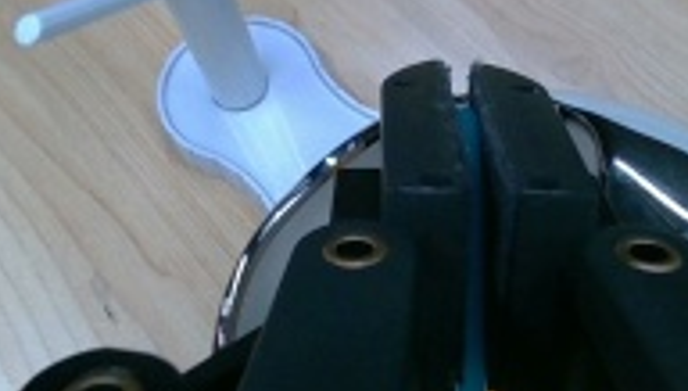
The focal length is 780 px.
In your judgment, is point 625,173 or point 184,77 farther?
point 184,77

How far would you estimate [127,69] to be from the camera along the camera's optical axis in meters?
0.297

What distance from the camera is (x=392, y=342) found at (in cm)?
6.3

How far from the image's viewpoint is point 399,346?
0.204 ft

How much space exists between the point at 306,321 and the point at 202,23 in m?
0.173

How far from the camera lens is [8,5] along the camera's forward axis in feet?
1.040

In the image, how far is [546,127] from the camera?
3.55 inches

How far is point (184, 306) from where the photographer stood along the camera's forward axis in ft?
0.849

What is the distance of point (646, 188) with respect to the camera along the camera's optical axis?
0.428 ft

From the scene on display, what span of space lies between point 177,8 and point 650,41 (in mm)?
167

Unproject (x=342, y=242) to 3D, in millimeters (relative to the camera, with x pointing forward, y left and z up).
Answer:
(76, 0, -4)

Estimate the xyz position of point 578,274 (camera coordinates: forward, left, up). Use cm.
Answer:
(7.4, -2.2, -0.7)

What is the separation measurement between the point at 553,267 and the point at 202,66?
188 millimetres

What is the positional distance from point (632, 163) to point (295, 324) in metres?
0.088

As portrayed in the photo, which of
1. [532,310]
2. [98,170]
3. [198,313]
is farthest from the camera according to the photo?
[98,170]

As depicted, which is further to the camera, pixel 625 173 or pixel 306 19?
pixel 306 19

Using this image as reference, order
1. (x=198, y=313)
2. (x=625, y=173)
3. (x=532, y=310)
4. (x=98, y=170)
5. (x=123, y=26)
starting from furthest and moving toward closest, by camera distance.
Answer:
1. (x=123, y=26)
2. (x=98, y=170)
3. (x=198, y=313)
4. (x=625, y=173)
5. (x=532, y=310)

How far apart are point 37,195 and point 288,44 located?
10.2 centimetres

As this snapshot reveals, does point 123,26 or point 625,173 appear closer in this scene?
point 625,173

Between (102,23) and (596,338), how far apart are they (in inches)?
10.88

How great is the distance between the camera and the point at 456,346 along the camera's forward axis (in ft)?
0.274

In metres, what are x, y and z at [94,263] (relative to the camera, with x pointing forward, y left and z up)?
(0.269, 0.082, -0.022)

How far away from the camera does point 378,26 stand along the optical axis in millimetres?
289
